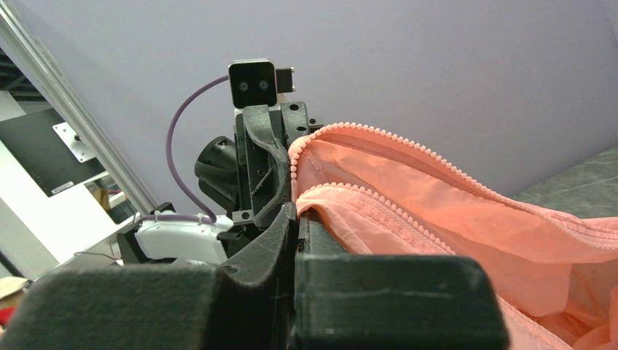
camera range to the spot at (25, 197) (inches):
101.5
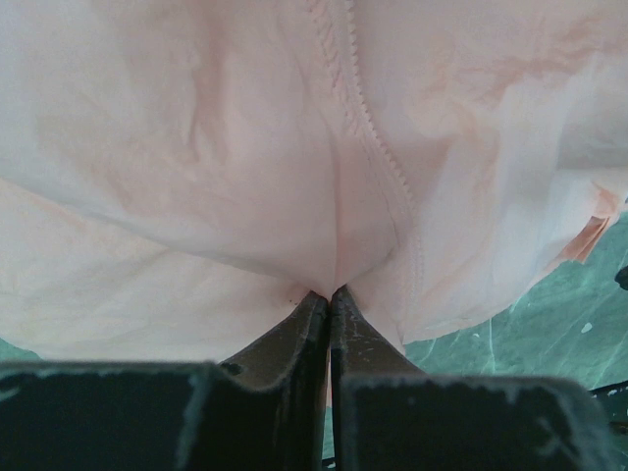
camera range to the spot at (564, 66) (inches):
8.0
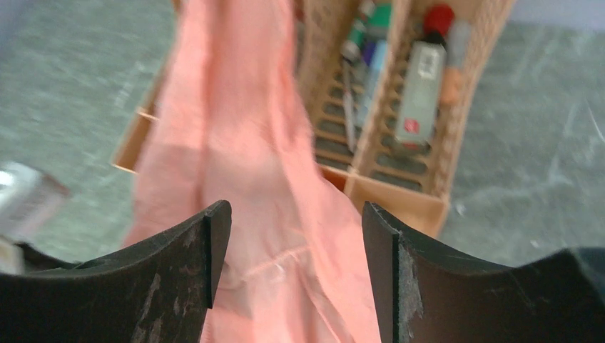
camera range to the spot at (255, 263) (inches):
11.8
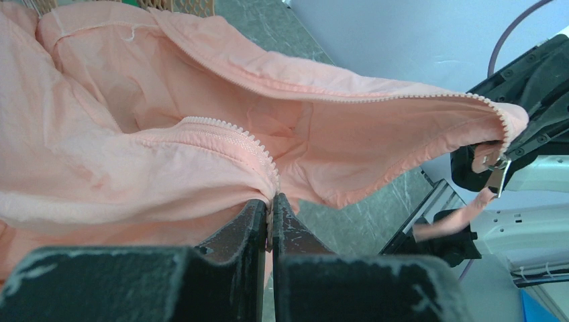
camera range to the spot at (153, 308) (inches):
1.2
